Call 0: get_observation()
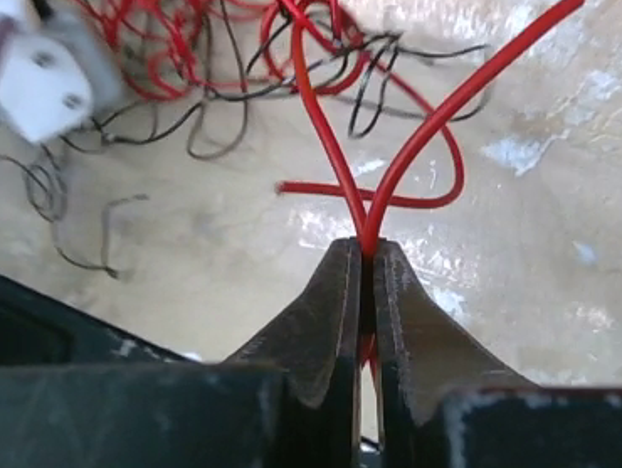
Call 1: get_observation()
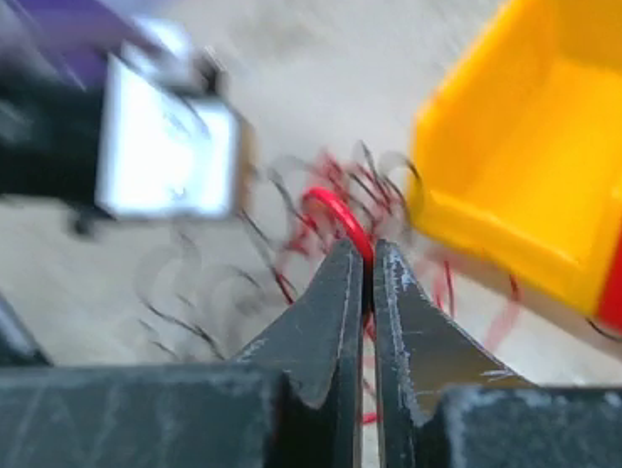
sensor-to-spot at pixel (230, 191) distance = 9.3 inches
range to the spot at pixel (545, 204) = 15.0 inches
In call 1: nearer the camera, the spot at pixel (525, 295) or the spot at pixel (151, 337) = the spot at pixel (525, 295)
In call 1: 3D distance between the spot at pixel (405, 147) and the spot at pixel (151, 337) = 8.3 inches
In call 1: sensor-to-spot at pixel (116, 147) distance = 9.4 inches
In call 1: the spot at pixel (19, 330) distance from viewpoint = 19.8 inches
